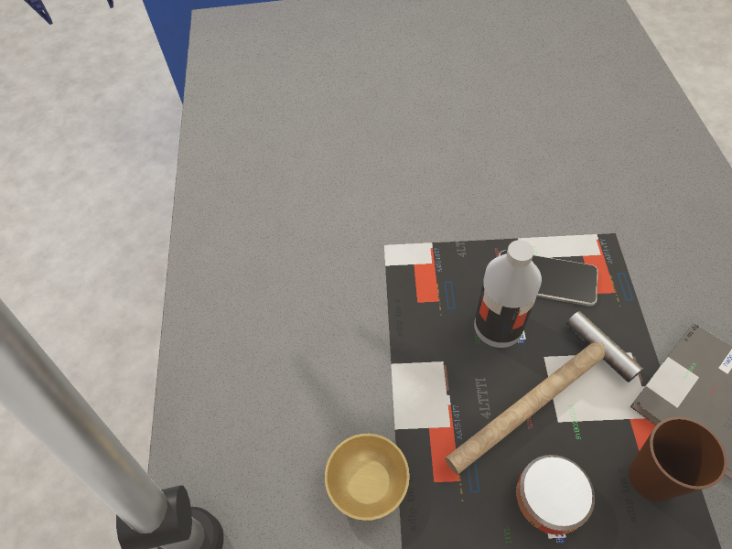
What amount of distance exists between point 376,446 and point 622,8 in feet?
3.538

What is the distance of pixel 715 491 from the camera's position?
70.6 centimetres

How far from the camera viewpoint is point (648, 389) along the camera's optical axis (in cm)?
76.1

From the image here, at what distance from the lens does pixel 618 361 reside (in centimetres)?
77.8

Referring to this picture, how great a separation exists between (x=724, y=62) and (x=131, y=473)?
92.98 inches

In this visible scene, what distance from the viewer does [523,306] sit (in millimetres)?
733

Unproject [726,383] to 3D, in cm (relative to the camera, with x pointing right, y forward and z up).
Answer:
(46.7, 76.0, -14.2)

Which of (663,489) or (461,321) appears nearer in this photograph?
(663,489)

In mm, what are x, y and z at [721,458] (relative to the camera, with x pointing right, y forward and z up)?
(380, 626, -197)

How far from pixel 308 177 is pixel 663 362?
622 millimetres

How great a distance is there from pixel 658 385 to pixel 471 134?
20.99 inches

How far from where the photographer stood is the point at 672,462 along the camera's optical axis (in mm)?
710

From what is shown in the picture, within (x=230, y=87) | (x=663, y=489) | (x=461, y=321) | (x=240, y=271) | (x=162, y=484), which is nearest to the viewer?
(x=663, y=489)

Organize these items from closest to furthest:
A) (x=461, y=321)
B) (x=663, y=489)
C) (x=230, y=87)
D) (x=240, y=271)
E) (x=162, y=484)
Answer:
1. (x=663, y=489)
2. (x=162, y=484)
3. (x=461, y=321)
4. (x=240, y=271)
5. (x=230, y=87)

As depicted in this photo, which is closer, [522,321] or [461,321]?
[522,321]

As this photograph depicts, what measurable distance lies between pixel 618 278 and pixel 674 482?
0.342 m

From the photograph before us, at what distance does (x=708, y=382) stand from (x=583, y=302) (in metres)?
0.186

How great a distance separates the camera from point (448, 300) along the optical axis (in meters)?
0.869

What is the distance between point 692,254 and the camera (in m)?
0.895

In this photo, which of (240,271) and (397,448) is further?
(240,271)

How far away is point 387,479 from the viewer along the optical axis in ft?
2.381

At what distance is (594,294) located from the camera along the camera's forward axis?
0.854 metres

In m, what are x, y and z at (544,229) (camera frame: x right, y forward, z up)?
(0.285, 0.935, 0.072)
